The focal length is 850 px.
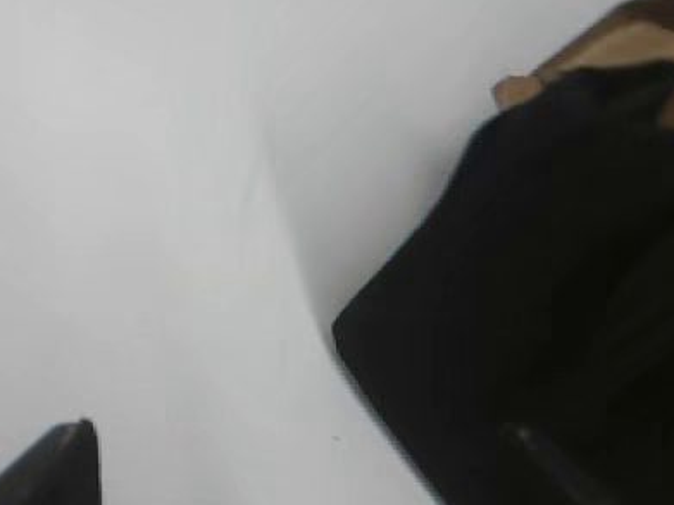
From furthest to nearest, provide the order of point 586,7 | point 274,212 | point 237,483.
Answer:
point 586,7, point 274,212, point 237,483

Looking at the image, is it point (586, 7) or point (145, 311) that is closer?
point (145, 311)

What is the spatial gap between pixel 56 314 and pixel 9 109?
0.107 meters

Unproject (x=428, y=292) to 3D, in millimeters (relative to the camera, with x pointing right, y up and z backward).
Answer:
(33, -15, -315)

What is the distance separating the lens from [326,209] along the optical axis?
1.230 feet

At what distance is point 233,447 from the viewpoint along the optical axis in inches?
12.84

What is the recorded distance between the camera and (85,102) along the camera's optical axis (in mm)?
389

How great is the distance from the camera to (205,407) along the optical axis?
33.2cm

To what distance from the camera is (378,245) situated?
369 mm

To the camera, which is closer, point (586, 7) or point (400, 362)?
point (400, 362)

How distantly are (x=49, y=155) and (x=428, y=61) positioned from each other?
184 millimetres

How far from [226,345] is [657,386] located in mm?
163

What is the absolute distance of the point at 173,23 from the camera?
0.413 m

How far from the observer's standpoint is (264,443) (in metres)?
0.328

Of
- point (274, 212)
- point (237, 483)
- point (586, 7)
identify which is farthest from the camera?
point (586, 7)

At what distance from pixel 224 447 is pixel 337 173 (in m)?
0.132

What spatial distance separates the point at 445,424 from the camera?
0.320m

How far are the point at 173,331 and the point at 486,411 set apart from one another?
0.128m

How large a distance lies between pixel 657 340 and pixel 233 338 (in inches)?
6.47

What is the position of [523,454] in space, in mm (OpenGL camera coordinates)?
(23, -25, -108)

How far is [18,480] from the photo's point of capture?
95 millimetres

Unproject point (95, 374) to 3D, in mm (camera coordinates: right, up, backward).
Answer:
(-97, -49, -334)

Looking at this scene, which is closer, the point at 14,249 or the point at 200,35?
the point at 14,249
